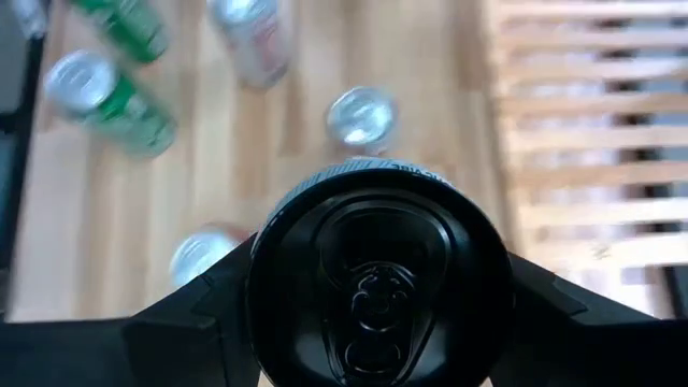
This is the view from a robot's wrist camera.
### From the camera's view, which of left or right makes the statement 'the silver can near column 363, row 113 lies to the ___ of the green can near column 125, row 19' untrue?
left

### Between the green can near column 125, row 19 and the silver can near column 363, row 113, which has the smaller pixel column number, counting from the image's left edge: the green can near column 125, row 19 or the silver can near column 363, row 113?
the green can

